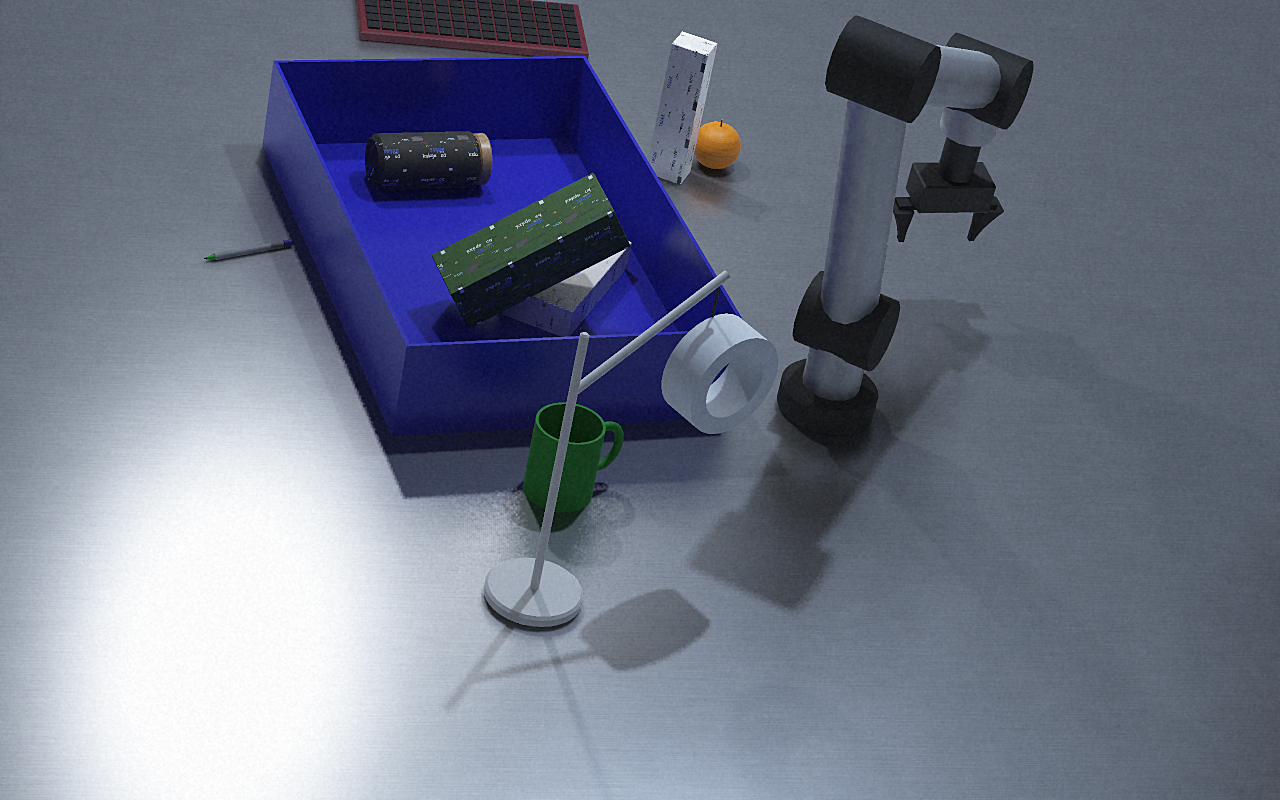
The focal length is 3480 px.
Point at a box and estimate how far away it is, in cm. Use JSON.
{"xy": [531, 250], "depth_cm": 394.0}
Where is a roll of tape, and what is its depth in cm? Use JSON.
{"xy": [707, 361], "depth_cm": 351.3}
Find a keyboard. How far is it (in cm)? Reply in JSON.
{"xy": [476, 25], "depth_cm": 455.5}
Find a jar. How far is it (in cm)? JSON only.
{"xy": [428, 160], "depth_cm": 418.1}
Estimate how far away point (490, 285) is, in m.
3.950
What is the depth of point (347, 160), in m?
4.250
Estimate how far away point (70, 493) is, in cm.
362.0
